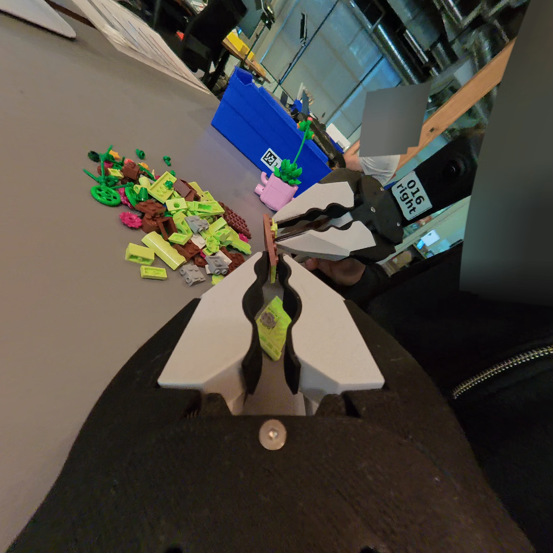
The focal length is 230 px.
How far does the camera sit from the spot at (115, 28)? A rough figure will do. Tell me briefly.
The depth is 409mm.

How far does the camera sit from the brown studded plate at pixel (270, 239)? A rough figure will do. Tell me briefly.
The depth is 136mm.

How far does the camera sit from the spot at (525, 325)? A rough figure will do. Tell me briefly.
The depth is 185mm.

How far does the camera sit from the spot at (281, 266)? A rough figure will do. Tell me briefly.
The depth is 124mm.

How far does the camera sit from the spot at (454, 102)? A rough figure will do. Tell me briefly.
The depth is 2198mm.

